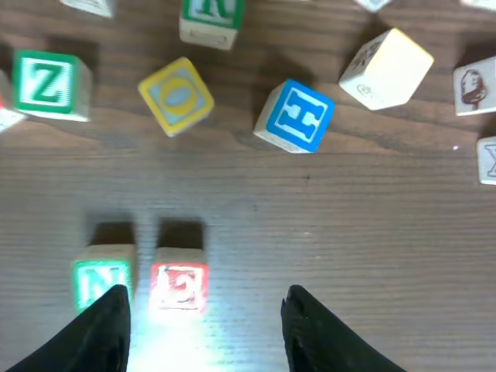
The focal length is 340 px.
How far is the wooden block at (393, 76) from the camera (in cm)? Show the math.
Actual size ~ 3.9 cm
Opposite edges: (359, 51), (414, 91)
Size in the image = sqrt((414 - 359)**2 + (91 - 51)**2) = 68 px
Depth = focal length * actual size / size in the image = 340 * 3.9 / 68 = 19.5 cm
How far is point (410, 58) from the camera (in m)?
0.181
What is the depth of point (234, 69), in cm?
20.3
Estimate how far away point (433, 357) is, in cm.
23.2
